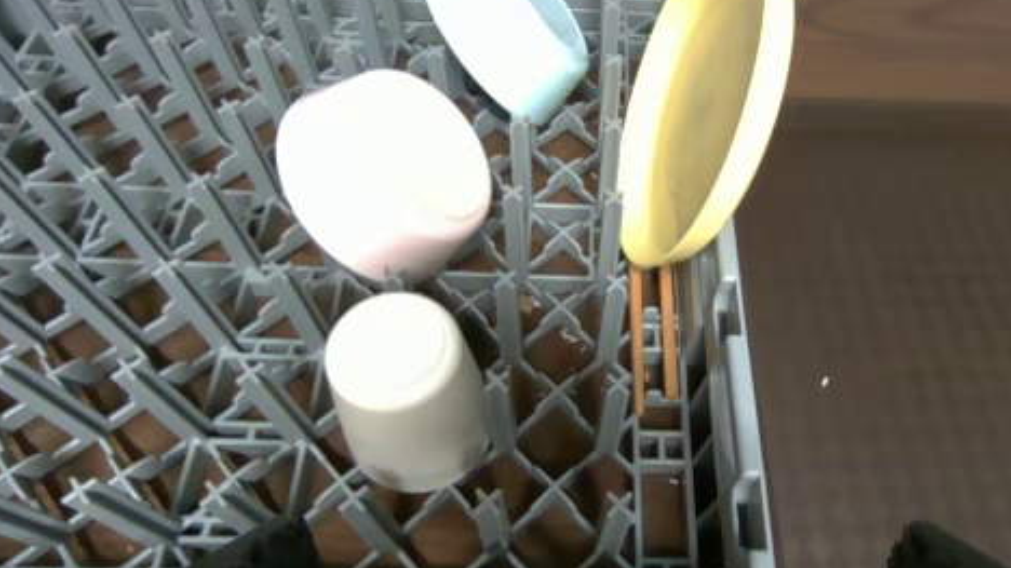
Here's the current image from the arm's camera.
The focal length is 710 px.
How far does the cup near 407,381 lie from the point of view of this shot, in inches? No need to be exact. 11 in.
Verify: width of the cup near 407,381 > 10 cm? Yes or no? No.
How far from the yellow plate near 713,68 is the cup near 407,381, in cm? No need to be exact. 25 cm.
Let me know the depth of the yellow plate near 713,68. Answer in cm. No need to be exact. 40 cm.
